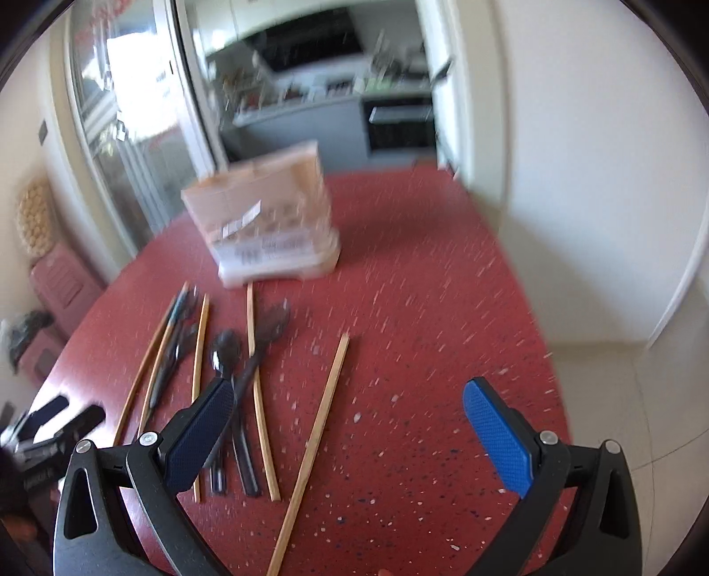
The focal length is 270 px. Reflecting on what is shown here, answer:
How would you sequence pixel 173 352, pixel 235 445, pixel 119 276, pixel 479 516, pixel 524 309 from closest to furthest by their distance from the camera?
1. pixel 479 516
2. pixel 235 445
3. pixel 524 309
4. pixel 173 352
5. pixel 119 276

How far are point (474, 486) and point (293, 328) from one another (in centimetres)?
19.4

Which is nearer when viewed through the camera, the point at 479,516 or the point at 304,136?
the point at 479,516

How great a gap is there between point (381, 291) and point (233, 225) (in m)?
0.166

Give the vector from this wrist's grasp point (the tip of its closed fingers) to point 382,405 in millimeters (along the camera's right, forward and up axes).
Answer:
(23, 48, -34)

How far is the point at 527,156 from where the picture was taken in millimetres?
364

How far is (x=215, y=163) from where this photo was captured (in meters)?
0.630

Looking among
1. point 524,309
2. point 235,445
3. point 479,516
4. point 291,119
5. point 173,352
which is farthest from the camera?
point 291,119

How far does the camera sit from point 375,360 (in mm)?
203

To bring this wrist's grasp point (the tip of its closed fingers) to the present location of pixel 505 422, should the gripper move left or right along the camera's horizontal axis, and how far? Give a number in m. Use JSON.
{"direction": "right", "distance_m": 0.051}

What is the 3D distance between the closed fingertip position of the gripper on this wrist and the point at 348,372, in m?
0.073

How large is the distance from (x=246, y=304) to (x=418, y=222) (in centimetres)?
23.6

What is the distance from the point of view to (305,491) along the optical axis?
0.139 metres

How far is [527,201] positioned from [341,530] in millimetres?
576

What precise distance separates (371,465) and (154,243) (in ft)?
2.217

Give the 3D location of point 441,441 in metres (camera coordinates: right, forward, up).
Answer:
(0.060, 0.150, -0.087)

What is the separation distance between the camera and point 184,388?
8.55 inches

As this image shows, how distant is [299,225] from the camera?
265mm

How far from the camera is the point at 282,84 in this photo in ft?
6.029

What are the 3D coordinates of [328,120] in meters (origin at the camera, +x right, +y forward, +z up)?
(-0.139, 1.645, 1.319)

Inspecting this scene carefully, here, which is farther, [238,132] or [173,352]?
[238,132]

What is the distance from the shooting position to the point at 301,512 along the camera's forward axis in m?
0.129

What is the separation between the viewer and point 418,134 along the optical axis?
158.1 centimetres

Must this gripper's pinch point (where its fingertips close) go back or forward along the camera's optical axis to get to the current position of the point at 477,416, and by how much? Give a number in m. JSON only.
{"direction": "back", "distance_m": 0.037}

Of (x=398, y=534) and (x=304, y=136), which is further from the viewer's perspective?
(x=304, y=136)

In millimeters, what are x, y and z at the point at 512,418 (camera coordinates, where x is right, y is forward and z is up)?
(55, 73, -39)

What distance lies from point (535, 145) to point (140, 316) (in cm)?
70.9
